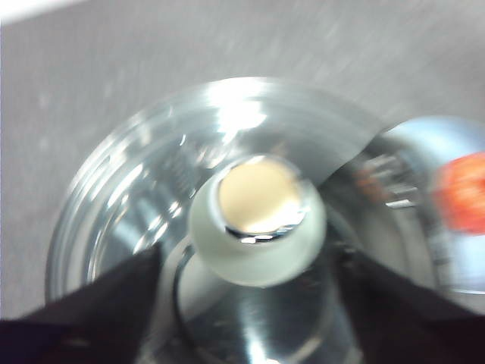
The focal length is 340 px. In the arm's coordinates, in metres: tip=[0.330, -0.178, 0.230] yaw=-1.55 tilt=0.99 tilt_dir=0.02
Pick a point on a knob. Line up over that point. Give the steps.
Knob: pixel (258, 220)
Where the gripper would land: (249, 357)
Error right in the picture ≈ 0.005 m
Error up in the picture ≈ 0.028 m
Picture right, in the arm's axes = (cos(yaw), sin(yaw)) = (cos(-1.55), sin(-1.55)) = (0.021, -1.000)
Picture up, in the arm's axes = (-sin(yaw), cos(yaw)) = (1.000, 0.021)
Move = error right × picture right + error up × picture up = 0.005 × (0.021, -1.000) + 0.028 × (1.000, 0.021) = (0.028, -0.004) m
Goal = tip + move = (0.330, -0.178) + (0.028, -0.004) = (0.358, -0.182) m
Length of the move = √(0.028² + (-0.004)²) = 0.028 m
Already lined up (within 0.02 m)? 0.028 ≥ 0.02, so no
